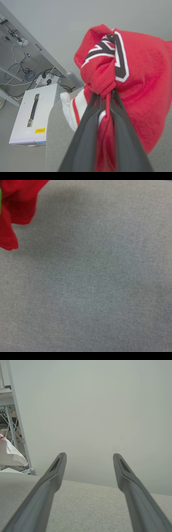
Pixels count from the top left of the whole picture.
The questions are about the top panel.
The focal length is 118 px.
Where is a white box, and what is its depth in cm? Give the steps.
Pixel: (35, 113)
Opposite edges: (24, 144), (48, 85)
Size in pixels = sqrt((48 - 24)**2 + (144 - 85)**2) = 64 px
Real size ~ 35.3 cm
Depth = focal length * real size / size in pixels = 118 * 35.3 / 64 = 65.1 cm
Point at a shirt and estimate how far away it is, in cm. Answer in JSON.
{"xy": [147, 96], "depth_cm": 9.9}
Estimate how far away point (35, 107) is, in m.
0.69
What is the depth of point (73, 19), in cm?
41.8
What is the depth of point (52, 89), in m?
0.73
